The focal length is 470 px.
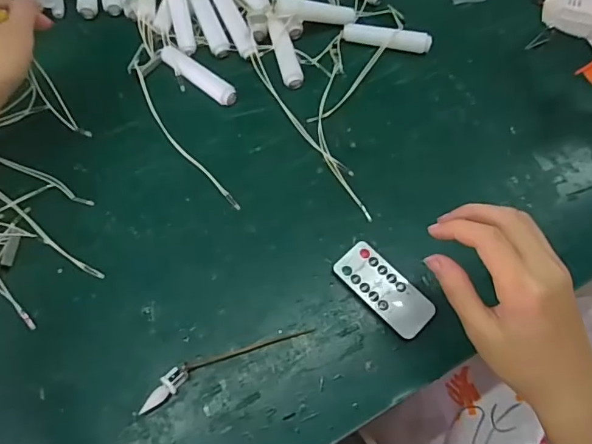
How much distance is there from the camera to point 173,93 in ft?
1.52

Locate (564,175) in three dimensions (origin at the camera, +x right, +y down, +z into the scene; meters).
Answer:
(0.254, -0.044, 0.449)

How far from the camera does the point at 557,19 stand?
1.516 feet

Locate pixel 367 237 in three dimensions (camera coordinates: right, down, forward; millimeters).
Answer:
(61, 13, 410)

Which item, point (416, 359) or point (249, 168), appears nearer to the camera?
point (416, 359)

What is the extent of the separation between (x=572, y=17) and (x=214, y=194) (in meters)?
0.37

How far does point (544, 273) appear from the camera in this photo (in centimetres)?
26.7

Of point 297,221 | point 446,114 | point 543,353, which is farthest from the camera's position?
point 446,114

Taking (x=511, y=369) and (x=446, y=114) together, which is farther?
(x=446, y=114)

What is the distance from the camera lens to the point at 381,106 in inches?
18.61

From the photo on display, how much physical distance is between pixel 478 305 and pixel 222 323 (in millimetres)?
194

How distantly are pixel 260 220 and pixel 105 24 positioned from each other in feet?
0.93

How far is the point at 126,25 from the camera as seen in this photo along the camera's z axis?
50.1 cm

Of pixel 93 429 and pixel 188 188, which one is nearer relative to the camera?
pixel 93 429

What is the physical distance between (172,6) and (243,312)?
31.8 cm

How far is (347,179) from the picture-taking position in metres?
0.43

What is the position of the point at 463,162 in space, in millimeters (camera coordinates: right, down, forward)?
(161, -57, 454)

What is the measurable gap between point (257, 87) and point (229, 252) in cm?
17.4

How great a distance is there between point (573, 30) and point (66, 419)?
550 millimetres

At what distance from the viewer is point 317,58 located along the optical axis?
0.49 meters

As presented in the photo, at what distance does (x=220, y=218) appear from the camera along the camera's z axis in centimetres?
41.3

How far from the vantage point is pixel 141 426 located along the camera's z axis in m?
0.34

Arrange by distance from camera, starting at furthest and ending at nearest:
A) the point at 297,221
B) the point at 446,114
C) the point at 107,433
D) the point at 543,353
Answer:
1. the point at 446,114
2. the point at 297,221
3. the point at 107,433
4. the point at 543,353
